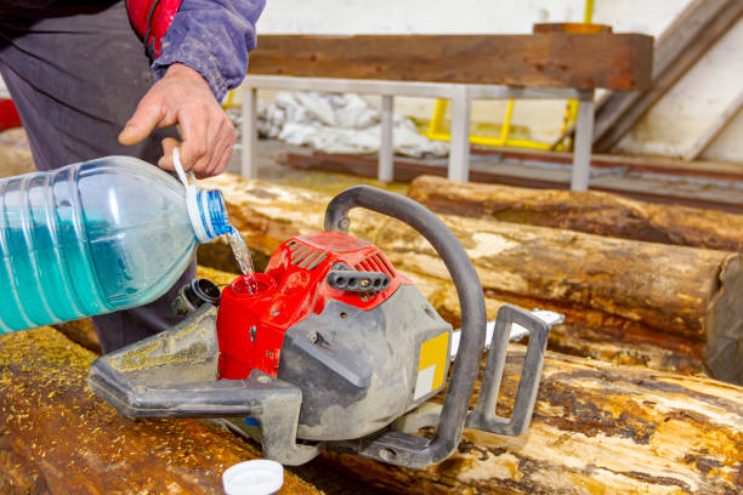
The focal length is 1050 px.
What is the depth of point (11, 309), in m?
1.169
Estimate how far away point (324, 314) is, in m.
1.032
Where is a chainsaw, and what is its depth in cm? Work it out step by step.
Position in the image: (333, 350)
Opposite edges: (92, 364), (544, 339)
Apparent span = sqrt((544 - 92)^2 + (364 - 339)^2) = 453 px
True span: about 45.0 cm
Depth = focal length * true span / apparent span = 1050 * 45.0 / 453 = 104.3 cm
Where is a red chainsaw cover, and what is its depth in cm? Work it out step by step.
Position in the image: (293, 297)
Opposite edges: (220, 348), (373, 244)
Apparent span = sqrt((373 - 220)^2 + (348 - 244)^2) = 185 px
True span: about 19.0 cm
Depth = focal length * true span / apparent span = 1050 * 19.0 / 185 = 107.8 cm
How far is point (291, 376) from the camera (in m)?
1.029
